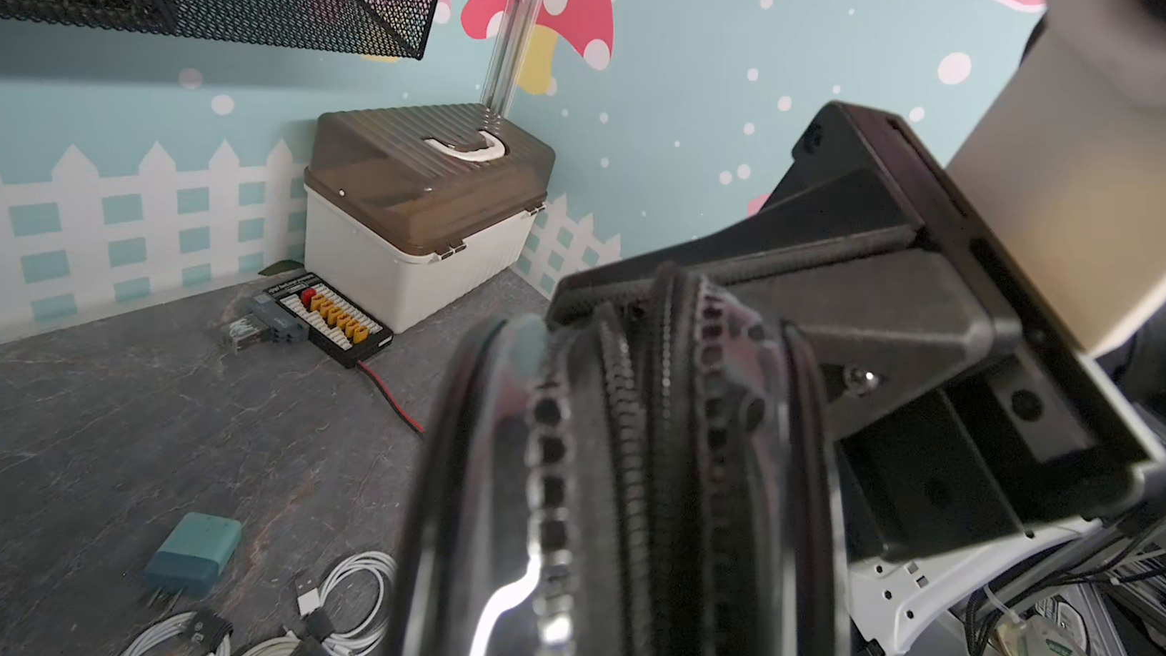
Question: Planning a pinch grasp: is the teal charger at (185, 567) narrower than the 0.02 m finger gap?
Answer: no

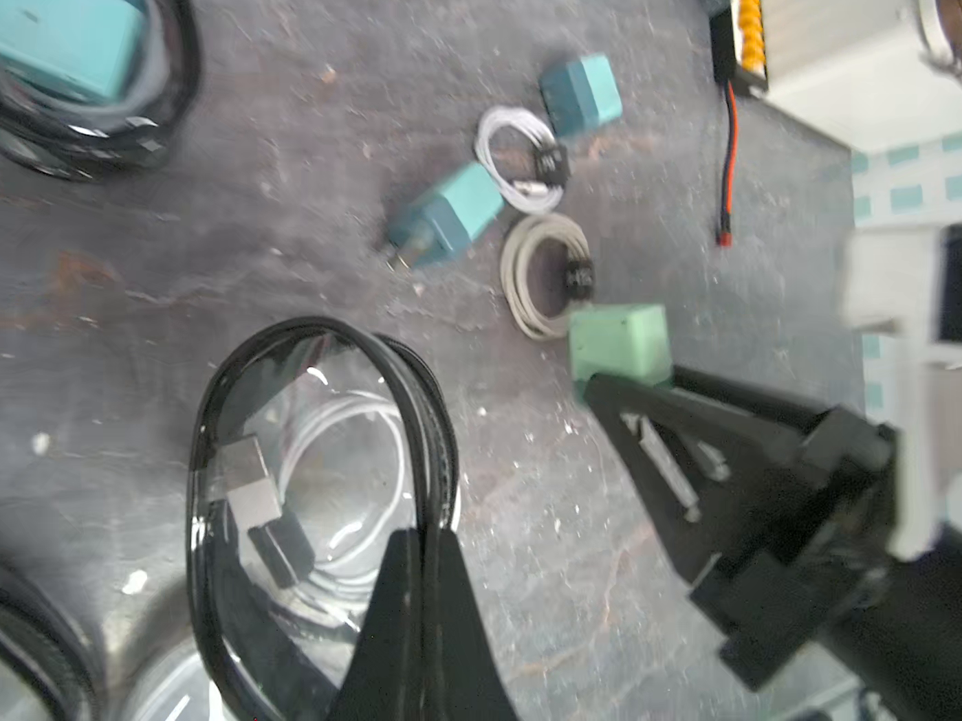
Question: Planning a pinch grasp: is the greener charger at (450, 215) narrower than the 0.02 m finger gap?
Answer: no

